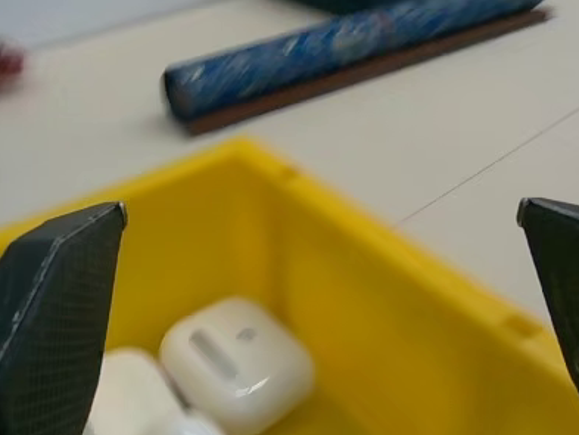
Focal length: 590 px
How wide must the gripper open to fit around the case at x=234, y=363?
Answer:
43 millimetres
